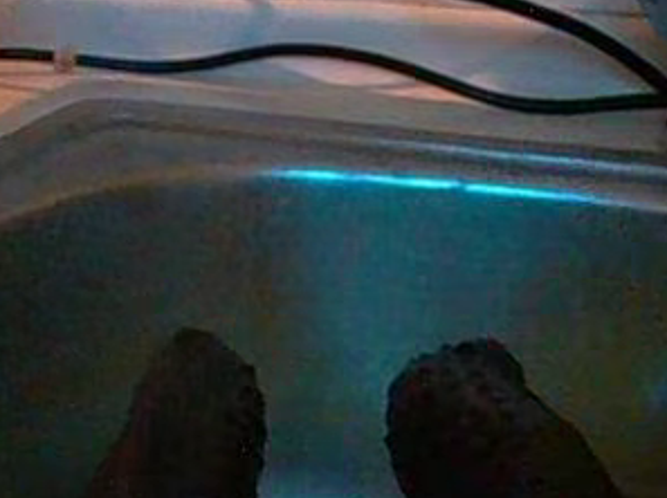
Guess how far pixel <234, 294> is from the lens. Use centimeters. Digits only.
34.4
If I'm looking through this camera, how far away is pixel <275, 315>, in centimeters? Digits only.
34.8
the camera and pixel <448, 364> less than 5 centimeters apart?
no
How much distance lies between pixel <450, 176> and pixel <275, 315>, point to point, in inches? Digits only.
3.4
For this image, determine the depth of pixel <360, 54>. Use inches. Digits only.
16.1
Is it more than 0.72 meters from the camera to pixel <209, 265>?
no
